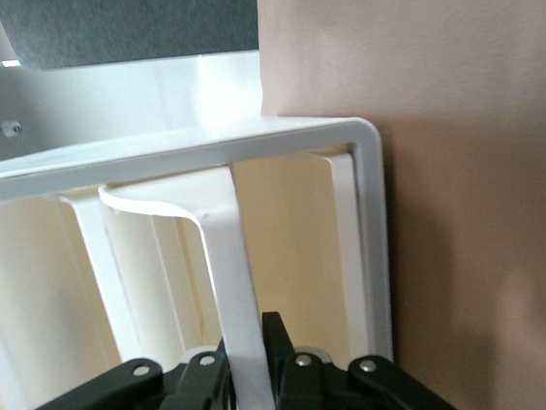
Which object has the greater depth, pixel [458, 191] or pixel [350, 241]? pixel [350, 241]
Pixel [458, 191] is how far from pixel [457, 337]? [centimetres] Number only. 6.7
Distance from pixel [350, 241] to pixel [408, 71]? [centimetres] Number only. 9.5
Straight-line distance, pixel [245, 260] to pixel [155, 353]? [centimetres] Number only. 14.2
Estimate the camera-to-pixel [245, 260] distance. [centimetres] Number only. 12.4
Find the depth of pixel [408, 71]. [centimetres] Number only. 17.4
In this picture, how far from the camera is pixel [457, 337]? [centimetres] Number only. 16.6
